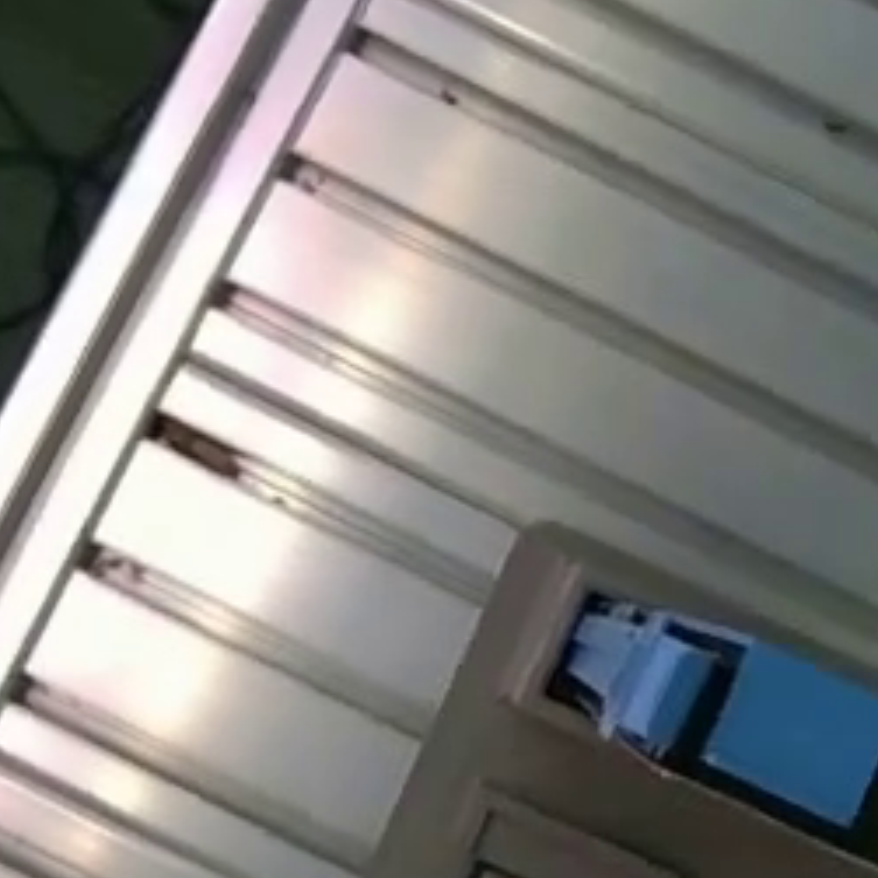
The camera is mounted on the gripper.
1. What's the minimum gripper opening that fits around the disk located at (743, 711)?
2.7cm.
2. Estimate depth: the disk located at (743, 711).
21.9cm.
